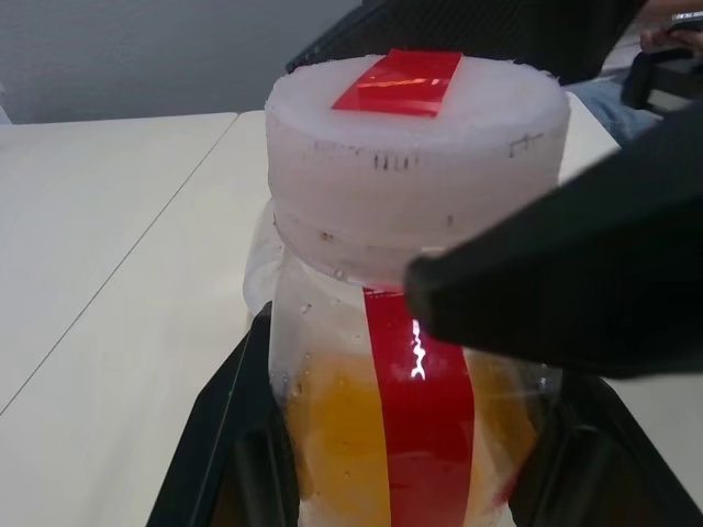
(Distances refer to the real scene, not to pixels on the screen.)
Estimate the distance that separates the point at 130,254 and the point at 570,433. Between the point at 130,254 and the point at 570,433, the distance is 29.8 centimeters.
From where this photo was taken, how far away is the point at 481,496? In this image, the depth of the point at 481,496 is roughly 6.3 centimeters.
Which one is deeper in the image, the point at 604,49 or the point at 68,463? Of the point at 68,463 and the point at 604,49, the camera is farther from the point at 68,463.
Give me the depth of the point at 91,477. The point at 91,477 appears at a camera distance of 17.0 centimeters.
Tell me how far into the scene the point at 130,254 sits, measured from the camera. The point at 130,254 appears at a camera distance of 29.3 centimeters.
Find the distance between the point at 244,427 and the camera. In this image, the depth of the point at 244,427 is roughly 5.8 centimeters.
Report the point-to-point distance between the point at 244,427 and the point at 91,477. The 3D distance between the point at 244,427 and the point at 91,477 comes to 15.7 centimeters.
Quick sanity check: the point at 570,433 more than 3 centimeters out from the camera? Yep
